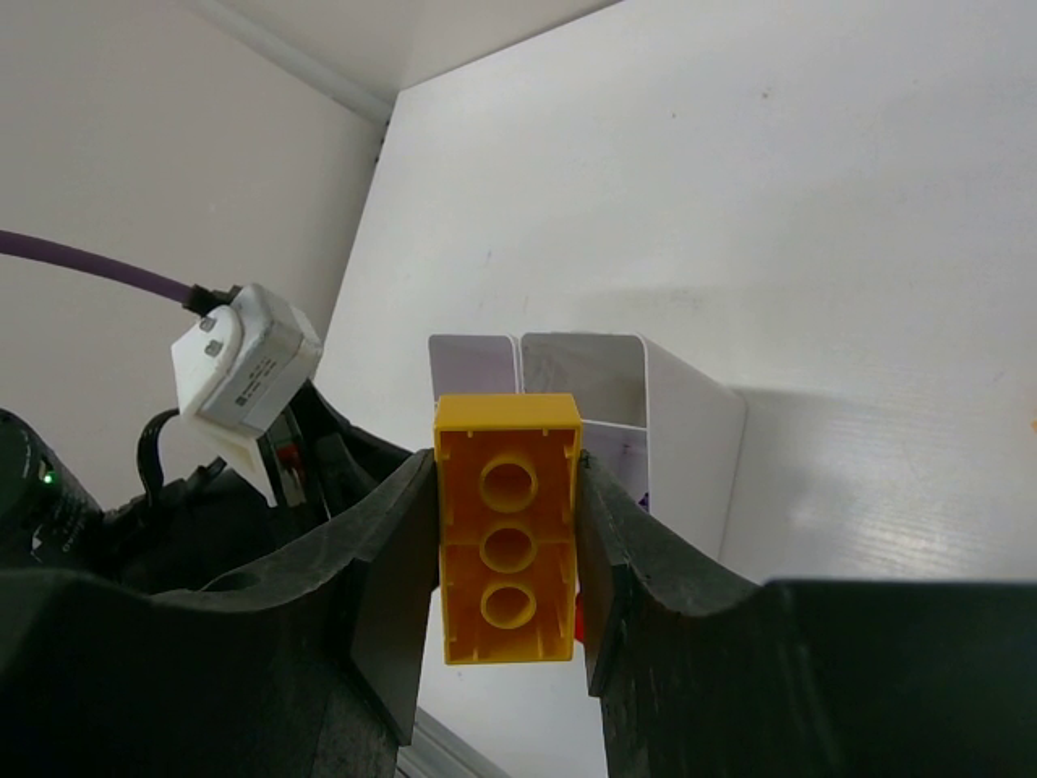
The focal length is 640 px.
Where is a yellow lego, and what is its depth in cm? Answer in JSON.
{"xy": [506, 446], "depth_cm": 13.6}
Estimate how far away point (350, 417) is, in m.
0.77
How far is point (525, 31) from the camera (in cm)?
71.3
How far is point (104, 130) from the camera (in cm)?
72.6
